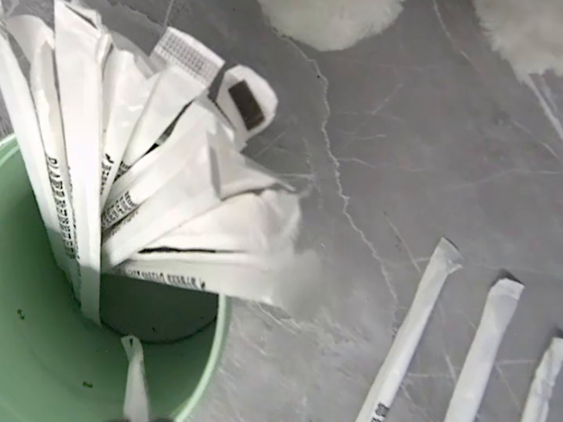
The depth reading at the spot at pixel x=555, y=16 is 295 mm.
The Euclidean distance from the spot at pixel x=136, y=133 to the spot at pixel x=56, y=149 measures 30 mm.
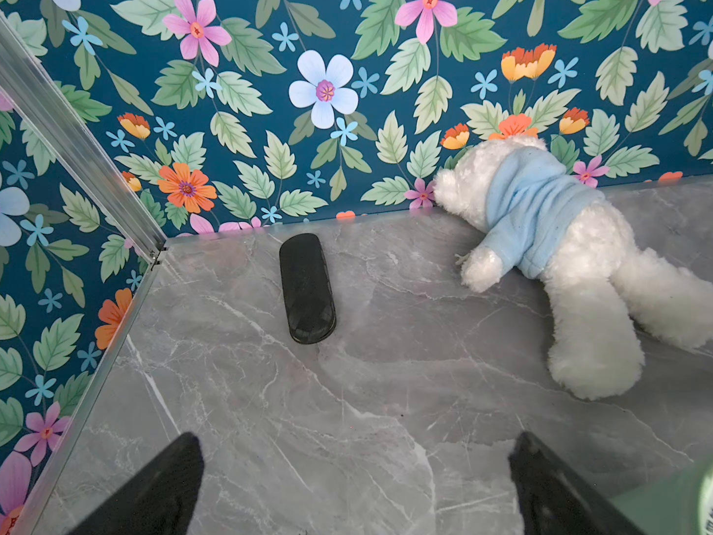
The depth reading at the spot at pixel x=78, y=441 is 371 mm.
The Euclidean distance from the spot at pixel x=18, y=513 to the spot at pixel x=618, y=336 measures 645 mm.
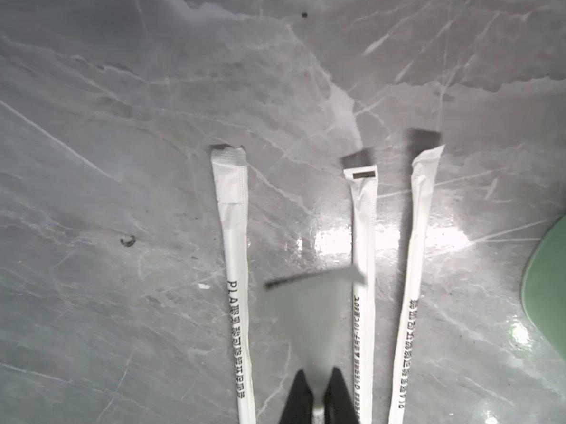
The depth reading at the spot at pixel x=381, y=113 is 130 mm.
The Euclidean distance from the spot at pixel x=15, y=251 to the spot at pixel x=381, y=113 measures 187 mm.
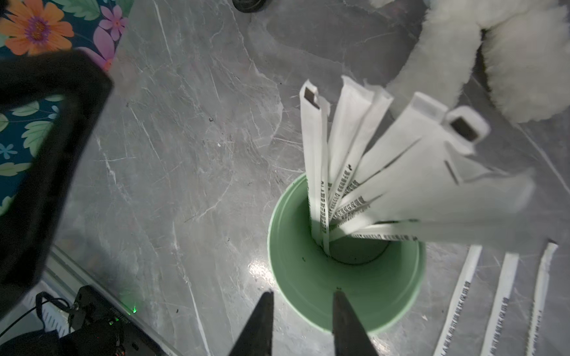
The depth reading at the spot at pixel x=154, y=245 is 386 mm.
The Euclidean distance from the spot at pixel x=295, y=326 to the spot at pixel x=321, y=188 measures 234 mm.
